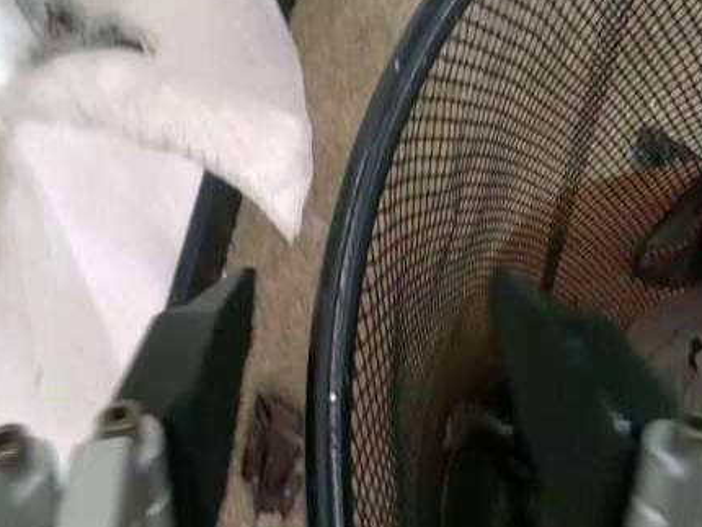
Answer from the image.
The spot at pixel (77, 354) sits 27 cm from the camera.
The estimated distance from the spot at pixel (601, 411) to the spot at pixel (133, 178) is 28 cm.
The depth of the spot at pixel (133, 178) is 30 cm.
Of the spot at pixel (4, 46) and the spot at pixel (51, 237), the more distant from the viewpoint is the spot at pixel (51, 237).
Seen from the camera, the spot at pixel (601, 411) lies at a depth of 9 cm.
